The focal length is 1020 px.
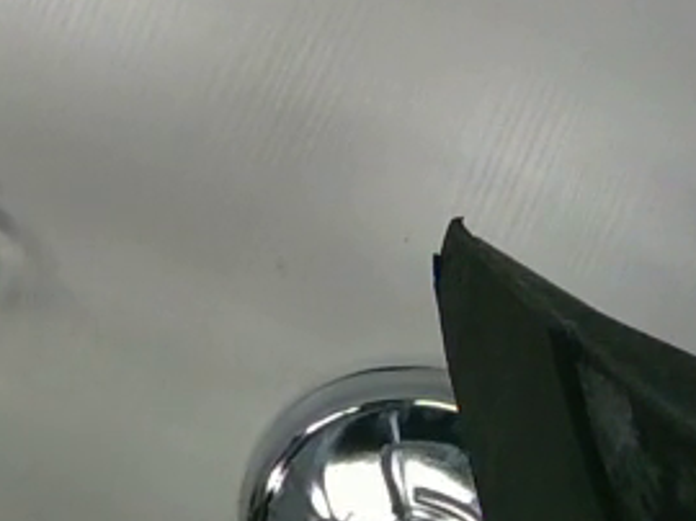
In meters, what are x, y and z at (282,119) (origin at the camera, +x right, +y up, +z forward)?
(-0.030, 0.063, 0.447)

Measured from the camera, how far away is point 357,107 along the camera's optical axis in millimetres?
447

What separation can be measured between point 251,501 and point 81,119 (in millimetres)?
185

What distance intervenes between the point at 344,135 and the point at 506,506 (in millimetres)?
333

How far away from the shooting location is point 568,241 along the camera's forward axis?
45.6 cm

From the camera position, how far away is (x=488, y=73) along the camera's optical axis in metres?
0.446

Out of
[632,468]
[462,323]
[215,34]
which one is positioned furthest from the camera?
[215,34]

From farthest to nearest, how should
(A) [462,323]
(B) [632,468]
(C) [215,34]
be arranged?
(C) [215,34], (A) [462,323], (B) [632,468]

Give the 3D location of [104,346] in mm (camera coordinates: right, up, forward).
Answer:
(-111, -39, 459)

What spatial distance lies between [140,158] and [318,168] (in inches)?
3.15

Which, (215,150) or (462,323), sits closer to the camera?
(462,323)

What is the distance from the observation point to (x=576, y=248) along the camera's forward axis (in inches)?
17.99

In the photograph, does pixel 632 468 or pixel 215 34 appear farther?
pixel 215 34

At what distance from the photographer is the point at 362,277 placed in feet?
1.499

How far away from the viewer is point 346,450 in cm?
45.3

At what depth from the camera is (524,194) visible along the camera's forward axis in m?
0.453

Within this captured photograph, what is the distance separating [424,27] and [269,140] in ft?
0.275

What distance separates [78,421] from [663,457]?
1.350 feet

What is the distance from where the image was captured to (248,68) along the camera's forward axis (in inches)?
17.45

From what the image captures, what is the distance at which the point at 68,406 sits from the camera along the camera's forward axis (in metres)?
0.463

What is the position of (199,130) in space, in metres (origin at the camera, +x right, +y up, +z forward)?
(-0.066, 0.058, 0.447)

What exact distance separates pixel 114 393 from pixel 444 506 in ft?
0.500
